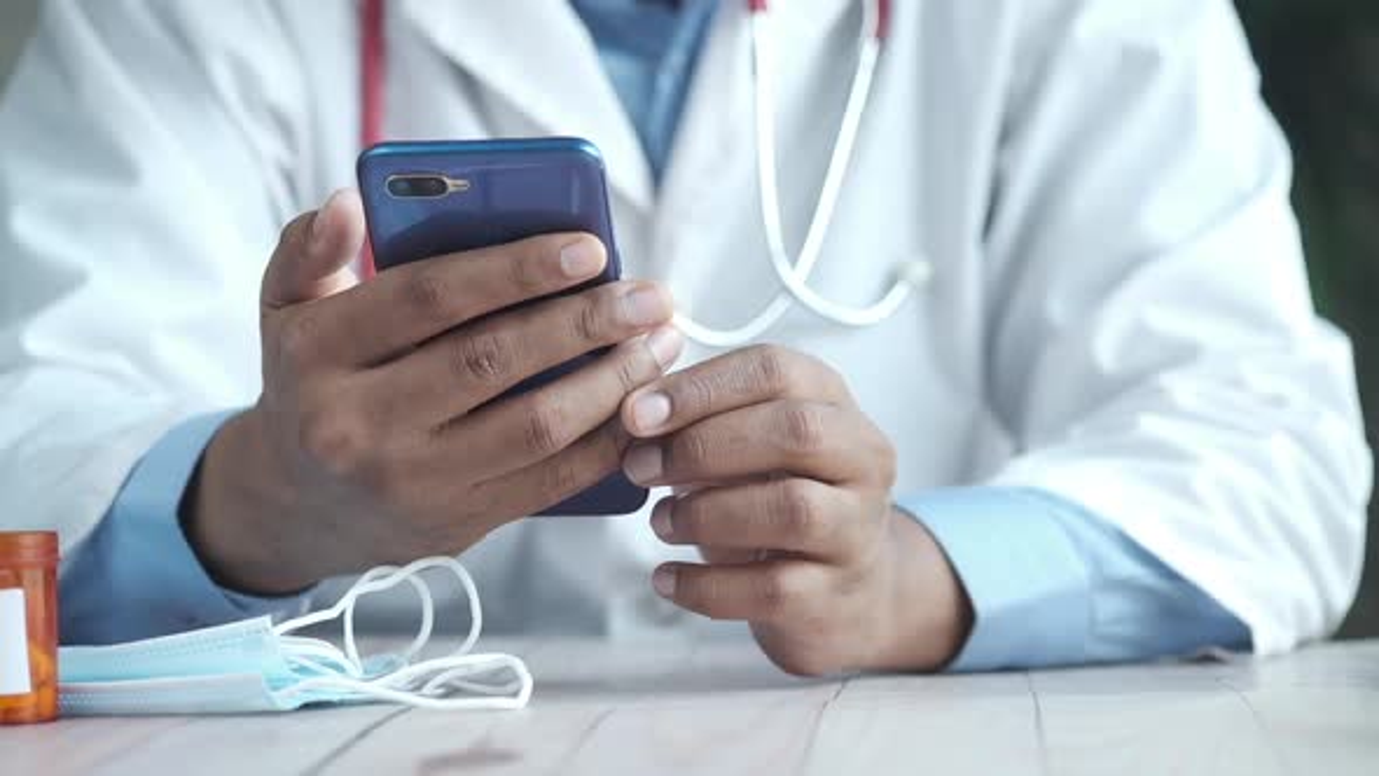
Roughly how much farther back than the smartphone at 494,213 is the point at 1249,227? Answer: 10.2 inches
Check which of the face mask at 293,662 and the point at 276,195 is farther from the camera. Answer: the point at 276,195
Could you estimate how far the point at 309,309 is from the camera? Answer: 34.5 inches
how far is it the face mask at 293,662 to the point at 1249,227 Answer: 17.1 inches
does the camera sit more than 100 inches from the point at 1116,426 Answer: no
